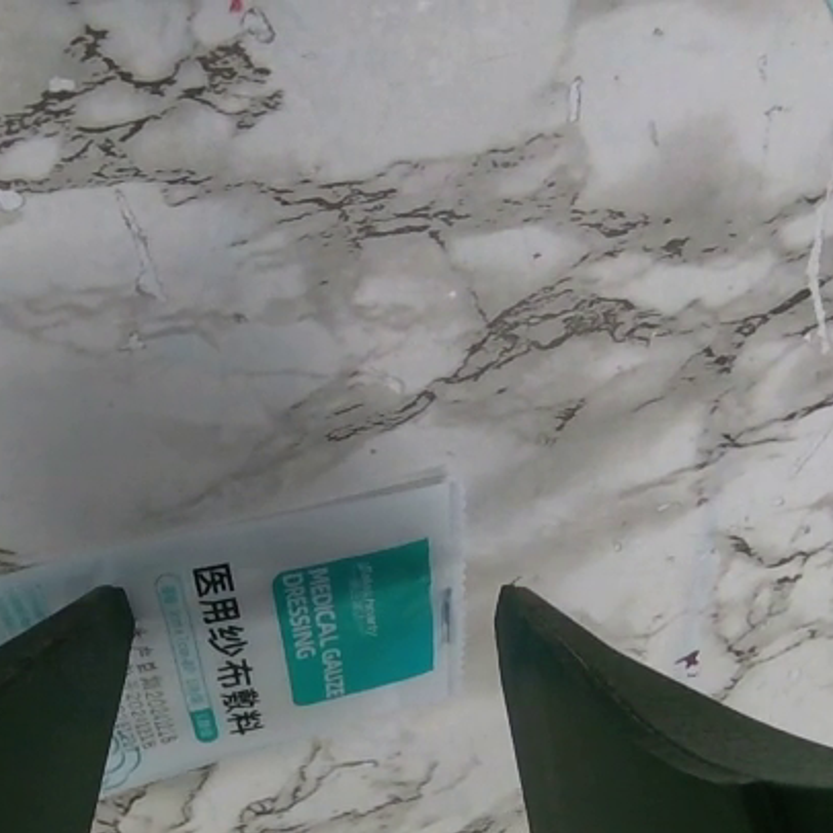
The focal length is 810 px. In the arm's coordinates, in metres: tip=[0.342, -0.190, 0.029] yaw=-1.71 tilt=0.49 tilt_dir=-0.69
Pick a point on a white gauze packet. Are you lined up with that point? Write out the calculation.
White gauze packet: pixel (298, 624)
Spot straight below the gripper: (298, 570)
Offset right in the image ≈ 0.000 m
Offset up in the image ≈ -0.013 m
Image right, in the arm's axes = (cos(yaw), sin(yaw)) = (cos(-1.71), sin(-1.71)) = (-0.139, -0.990)
Image up, in the arm's axes = (-sin(yaw), cos(yaw)) = (0.990, -0.139)
Move = offset right · image right + offset up · image up = 0.000 · (-0.139, -0.990) + (-0.013) · (0.990, -0.139) = (-0.013, 0.002) m
Goal = tip + move = (0.342, -0.190) + (-0.013, 0.002) = (0.329, -0.188) m
Distance to move = √((-0.013)² + 0.002²) = 0.013 m
Lined up (within 0.02 m)? 0.013 < 0.02, so yes
